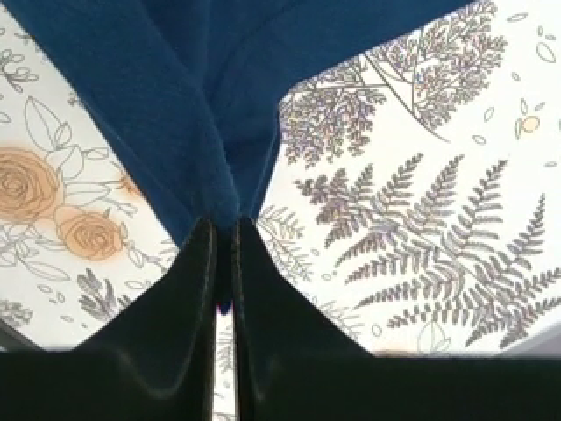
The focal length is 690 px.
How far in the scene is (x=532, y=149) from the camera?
29.8cm

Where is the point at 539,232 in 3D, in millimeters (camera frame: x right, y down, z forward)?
(118, 9, 327)

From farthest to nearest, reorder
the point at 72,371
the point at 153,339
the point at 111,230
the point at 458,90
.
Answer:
the point at 111,230 > the point at 458,90 > the point at 153,339 > the point at 72,371

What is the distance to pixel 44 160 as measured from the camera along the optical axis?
0.914ft

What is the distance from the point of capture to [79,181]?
0.286 meters

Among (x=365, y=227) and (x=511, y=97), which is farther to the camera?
(x=365, y=227)

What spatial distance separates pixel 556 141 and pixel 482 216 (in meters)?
0.046

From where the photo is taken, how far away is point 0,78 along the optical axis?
0.254 metres

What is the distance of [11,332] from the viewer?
1.110ft

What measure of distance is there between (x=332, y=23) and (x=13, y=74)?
123mm

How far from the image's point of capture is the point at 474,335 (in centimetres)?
36.7

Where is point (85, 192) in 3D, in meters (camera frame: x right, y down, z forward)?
(-0.084, -0.008, 0.290)

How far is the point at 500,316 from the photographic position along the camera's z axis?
0.359 m

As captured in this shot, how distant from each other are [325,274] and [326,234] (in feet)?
0.081

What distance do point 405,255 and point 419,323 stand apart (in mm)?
48

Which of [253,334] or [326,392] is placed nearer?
[326,392]

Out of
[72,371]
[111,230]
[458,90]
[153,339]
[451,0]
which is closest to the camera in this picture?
[72,371]

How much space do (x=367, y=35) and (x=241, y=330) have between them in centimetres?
19.2

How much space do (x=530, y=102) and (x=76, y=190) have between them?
192mm

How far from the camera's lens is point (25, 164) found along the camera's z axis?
0.915 feet

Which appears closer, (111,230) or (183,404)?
(183,404)

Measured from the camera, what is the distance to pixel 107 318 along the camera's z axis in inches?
13.28

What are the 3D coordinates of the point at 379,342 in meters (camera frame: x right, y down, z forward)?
(0.050, 0.067, 0.364)
